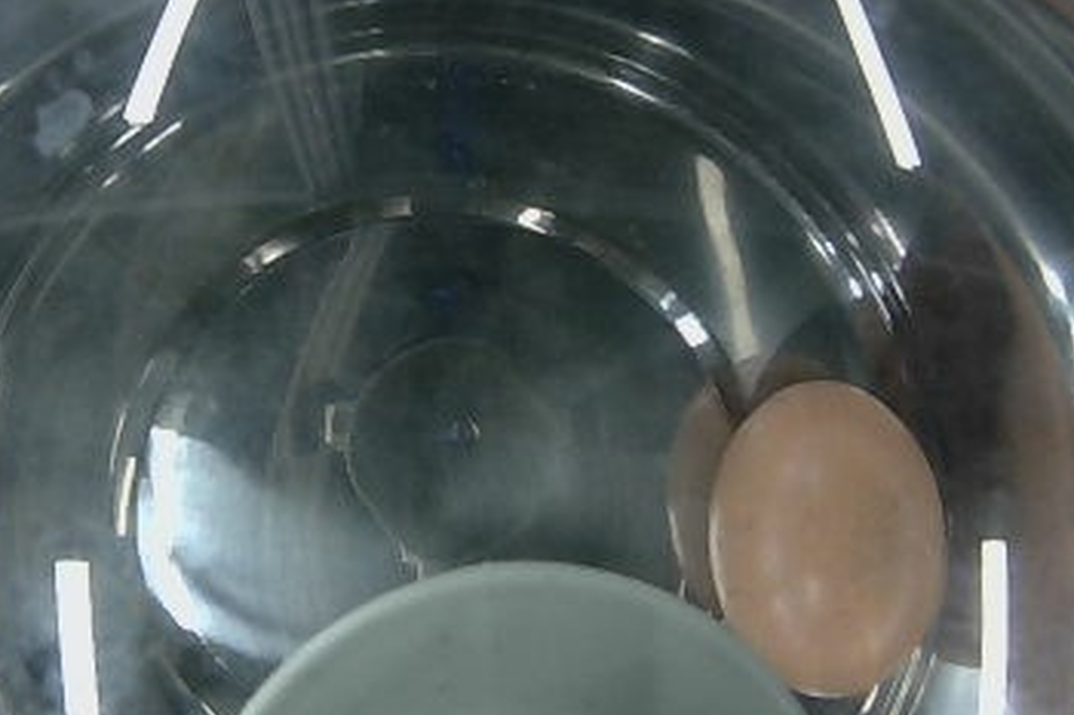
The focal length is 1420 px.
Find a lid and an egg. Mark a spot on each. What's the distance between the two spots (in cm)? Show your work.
Lid: pixel (323, 204), depth ≈ 25.3 cm
Egg: pixel (826, 526), depth ≈ 25.1 cm
Offset in the image plane ≈ 10.6 cm
Depth offset = 25.3 - 25.1 = 0.2 cm
Total distance = √(offset in the image plane² + depth offset²) = √(10.6² + 0.2²) = 10.6 cm
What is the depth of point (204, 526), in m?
0.263
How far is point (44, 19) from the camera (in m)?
0.198
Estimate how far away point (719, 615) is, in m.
0.256
